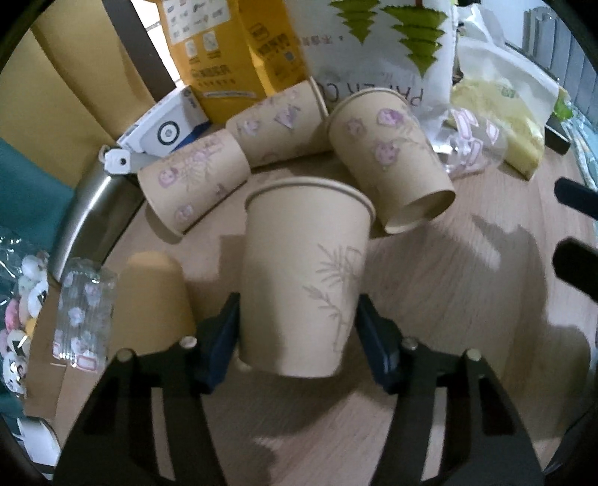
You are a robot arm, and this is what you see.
**Question:** The tan paper cup at (x=308, y=227) or the brown paper cup at (x=181, y=186), which one's closer?
**Answer:** The tan paper cup

**Question:** Tell me the width of the tan paper cup at (x=308, y=227) in the real world.
**Answer:** 5.4 cm

